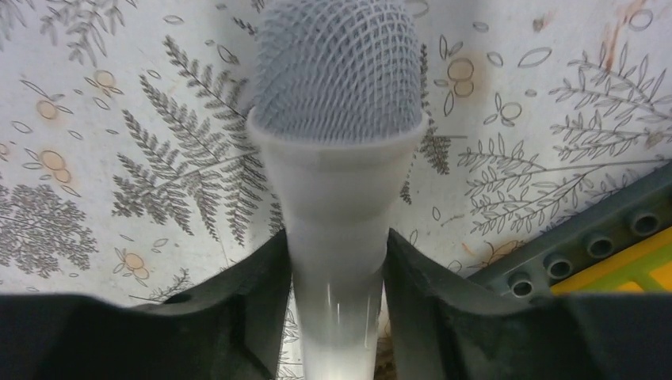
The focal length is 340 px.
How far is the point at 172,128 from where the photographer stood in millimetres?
144

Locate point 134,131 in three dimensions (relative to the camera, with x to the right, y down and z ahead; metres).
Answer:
(-0.088, -0.027, 0.146)

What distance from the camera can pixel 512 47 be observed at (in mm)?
116

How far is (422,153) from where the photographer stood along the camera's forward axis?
0.443ft

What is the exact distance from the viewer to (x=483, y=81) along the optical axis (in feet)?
0.400

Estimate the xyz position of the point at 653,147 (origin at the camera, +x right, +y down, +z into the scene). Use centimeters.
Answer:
(11.4, -1.7, 12.3)

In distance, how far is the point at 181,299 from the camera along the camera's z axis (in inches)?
2.89

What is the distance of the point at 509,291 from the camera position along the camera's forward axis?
0.469ft

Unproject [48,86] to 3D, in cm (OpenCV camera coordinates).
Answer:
(-12.2, -4.5, 14.3)

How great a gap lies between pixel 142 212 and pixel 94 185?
2.5 cm

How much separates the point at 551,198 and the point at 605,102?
0.127 ft

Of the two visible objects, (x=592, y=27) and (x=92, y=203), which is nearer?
(x=592, y=27)

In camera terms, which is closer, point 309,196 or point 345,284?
point 309,196

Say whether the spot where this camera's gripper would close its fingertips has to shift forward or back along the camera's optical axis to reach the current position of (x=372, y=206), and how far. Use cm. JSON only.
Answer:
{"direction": "back", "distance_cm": 4.4}

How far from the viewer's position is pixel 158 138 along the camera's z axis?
146 millimetres

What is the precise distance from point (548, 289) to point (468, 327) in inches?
4.46

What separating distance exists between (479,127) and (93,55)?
15.4 cm

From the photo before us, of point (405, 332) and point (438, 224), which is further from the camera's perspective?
point (438, 224)

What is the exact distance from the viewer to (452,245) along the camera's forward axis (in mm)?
150

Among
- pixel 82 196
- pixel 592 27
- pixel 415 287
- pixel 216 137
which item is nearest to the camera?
pixel 415 287

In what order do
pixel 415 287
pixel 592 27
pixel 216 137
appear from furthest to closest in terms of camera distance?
pixel 216 137, pixel 592 27, pixel 415 287

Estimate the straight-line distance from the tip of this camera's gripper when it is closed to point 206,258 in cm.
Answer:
6.9

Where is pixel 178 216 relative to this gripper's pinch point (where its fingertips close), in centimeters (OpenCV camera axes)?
(-7.5, -0.8, 1.2)

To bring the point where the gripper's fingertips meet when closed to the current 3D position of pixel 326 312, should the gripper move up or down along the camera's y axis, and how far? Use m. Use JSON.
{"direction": "down", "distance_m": 0.026}

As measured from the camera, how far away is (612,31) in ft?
0.364

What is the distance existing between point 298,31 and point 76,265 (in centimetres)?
17.9
